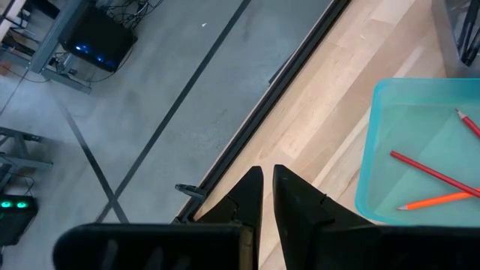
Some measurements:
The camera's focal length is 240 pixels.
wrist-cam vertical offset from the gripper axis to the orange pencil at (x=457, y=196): 120 mm down.
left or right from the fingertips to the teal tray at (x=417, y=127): Right.
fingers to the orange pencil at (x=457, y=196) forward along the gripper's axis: 167 mm.
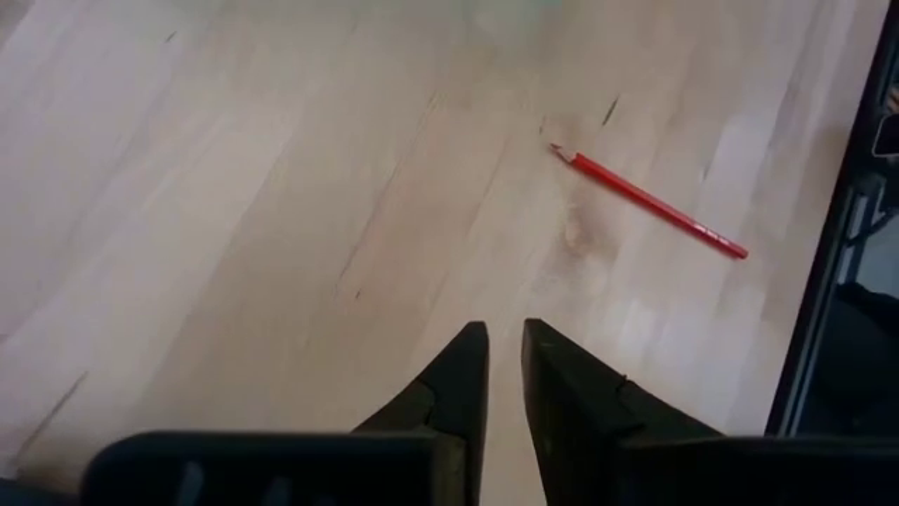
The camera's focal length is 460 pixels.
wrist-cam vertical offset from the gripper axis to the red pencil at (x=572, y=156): 21 mm up.
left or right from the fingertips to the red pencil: Right.
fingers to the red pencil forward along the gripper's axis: 169 mm.
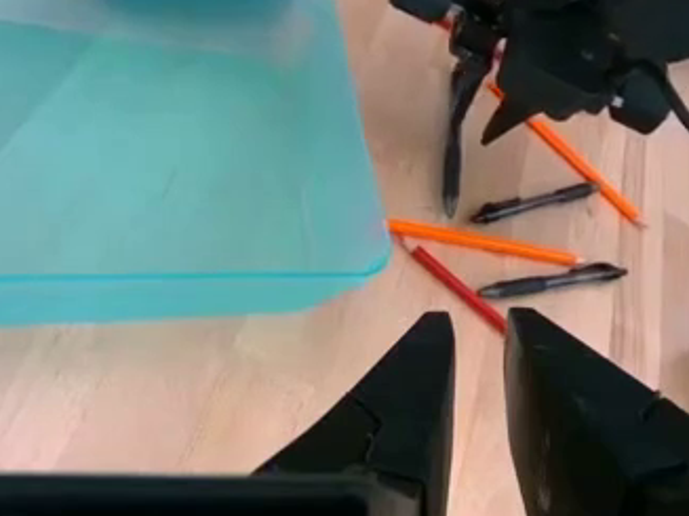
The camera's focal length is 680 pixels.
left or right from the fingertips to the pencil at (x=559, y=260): Right.
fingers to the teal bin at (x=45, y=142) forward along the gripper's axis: 237 mm.
